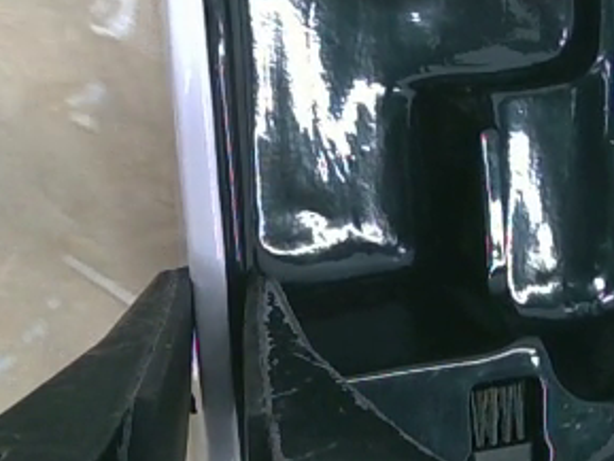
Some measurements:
(1) Could you estimate how far the point at column 564, row 366 is from the camera?
(A) 8 cm
(B) 4 cm
(C) 18 cm
Solution: C
(2) Less than 9 cm from the camera: is that where the point at column 430, row 249 is?
(A) No
(B) Yes
Solution: A
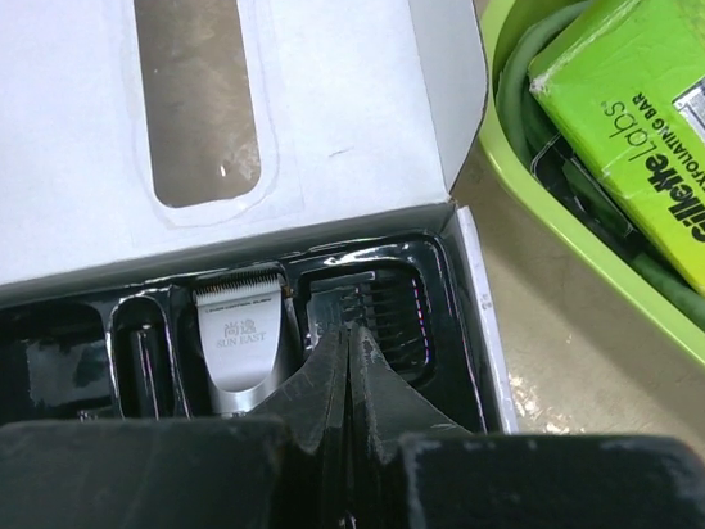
(3) Could you estimate how far the point at column 147, row 135 is from the camera?
(A) 21 cm
(B) 6 cm
(C) 9 cm
(D) 14 cm
Solution: A
(4) Less than 8.6 cm from the camera: is that where the point at column 546, row 180 is?
(A) No
(B) Yes
Solution: A
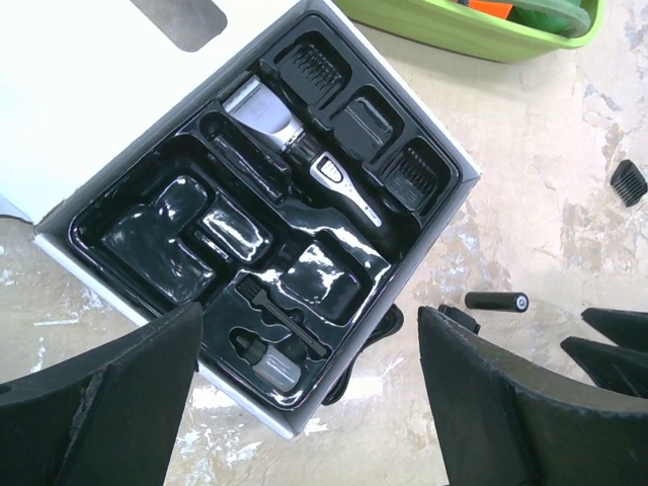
(5) Could you estimate how far the point at column 306, row 428 is from the camera?
(A) 144 cm
(B) 69 cm
(C) 33 cm
Solution: C
(6) Less than 49 cm from the camera: is that where the point at column 275, row 436 is?
(A) No
(B) Yes
Solution: B
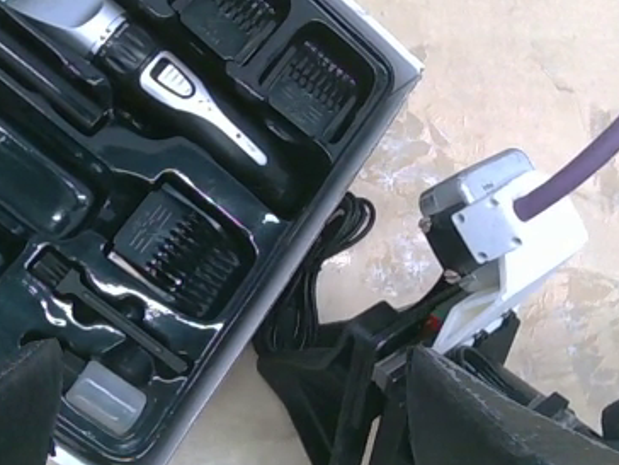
(7) Could you estimate how far the point at column 228, row 193 is from the camera?
(A) 65 cm
(B) 32 cm
Solution: B
(8) Less than 80 cm from the camera: is that where the point at column 288, row 396 is?
(A) Yes
(B) No
Solution: A
